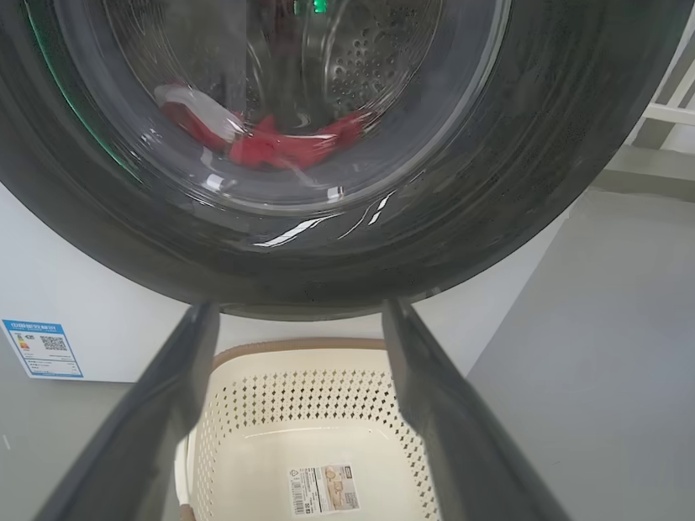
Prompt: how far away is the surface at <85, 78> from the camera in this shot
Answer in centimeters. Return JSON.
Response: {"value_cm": 28.0}

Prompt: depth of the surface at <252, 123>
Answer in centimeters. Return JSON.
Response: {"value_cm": 38.1}

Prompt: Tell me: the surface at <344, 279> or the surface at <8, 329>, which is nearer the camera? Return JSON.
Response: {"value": "surface at <344, 279>"}

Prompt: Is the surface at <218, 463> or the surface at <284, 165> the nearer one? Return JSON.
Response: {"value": "surface at <284, 165>"}

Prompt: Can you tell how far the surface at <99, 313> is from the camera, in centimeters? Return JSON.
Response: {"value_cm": 42.4}

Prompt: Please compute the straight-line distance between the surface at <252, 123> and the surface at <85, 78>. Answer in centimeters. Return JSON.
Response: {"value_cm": 14.7}

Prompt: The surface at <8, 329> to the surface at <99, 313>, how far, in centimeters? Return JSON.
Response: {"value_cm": 11.6}

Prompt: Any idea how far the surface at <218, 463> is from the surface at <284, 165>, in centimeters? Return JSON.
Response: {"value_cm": 34.6}

